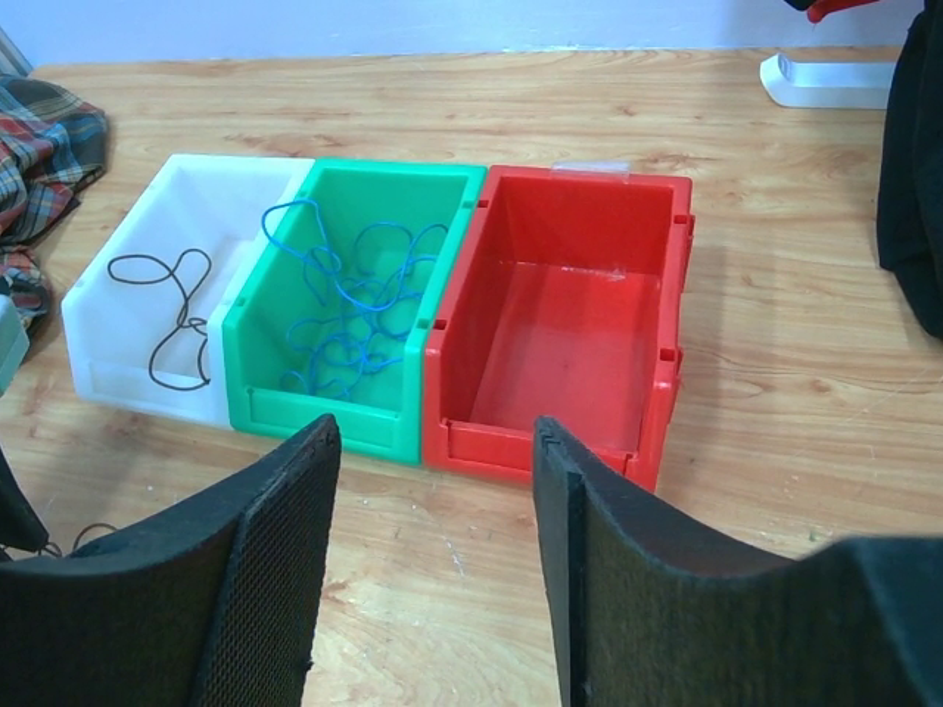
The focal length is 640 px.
What is the current distance between the fingertips and the white plastic bin at (x=201, y=205)? Measure in inches. -> 15.9 inches
